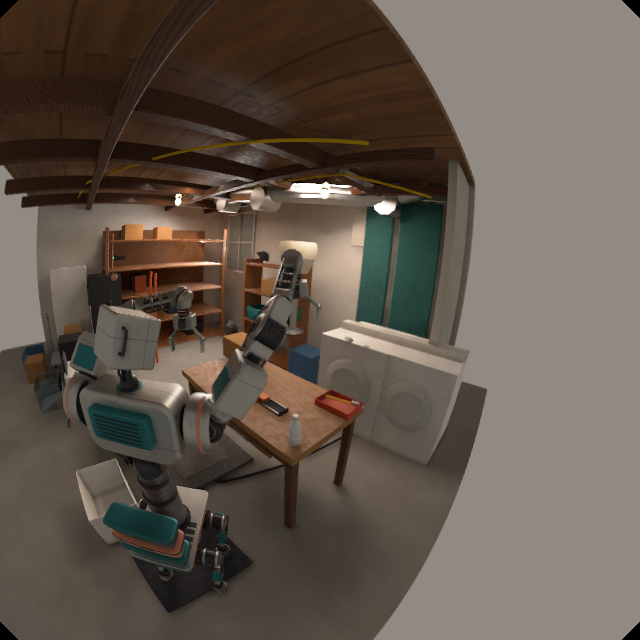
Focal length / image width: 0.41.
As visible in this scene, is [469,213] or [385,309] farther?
[385,309]

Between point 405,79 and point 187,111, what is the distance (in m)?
1.17

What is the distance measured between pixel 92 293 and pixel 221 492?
317.4cm

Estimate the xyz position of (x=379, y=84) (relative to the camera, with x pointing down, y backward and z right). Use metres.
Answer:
(-1.262, -0.998, 0.319)

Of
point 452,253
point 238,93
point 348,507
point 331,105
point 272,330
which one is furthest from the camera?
point 452,253

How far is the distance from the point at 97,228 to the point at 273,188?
10.958ft

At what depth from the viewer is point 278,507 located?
1.57 metres

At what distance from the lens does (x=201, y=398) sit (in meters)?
0.75

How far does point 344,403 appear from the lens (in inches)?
66.25

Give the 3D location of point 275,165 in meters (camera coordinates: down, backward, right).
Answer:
(-1.772, -2.656, -0.510)

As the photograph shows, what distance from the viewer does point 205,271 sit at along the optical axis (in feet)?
17.53

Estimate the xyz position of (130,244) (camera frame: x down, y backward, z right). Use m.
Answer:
(-1.356, -3.779, -3.403)

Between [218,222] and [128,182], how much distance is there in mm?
3016

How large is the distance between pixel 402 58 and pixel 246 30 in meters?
0.70

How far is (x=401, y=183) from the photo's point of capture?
2.87 m

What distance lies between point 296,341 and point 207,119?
3.01 meters

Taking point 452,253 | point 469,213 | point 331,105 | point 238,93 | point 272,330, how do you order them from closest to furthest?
point 272,330 < point 238,93 < point 331,105 < point 452,253 < point 469,213

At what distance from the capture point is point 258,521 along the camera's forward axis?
1420mm

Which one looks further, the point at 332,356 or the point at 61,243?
the point at 61,243

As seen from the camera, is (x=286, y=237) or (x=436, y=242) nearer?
(x=436, y=242)

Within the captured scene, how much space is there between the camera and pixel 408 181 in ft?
9.04

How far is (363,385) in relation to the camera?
2.34m

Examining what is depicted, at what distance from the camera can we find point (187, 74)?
85.1 cm
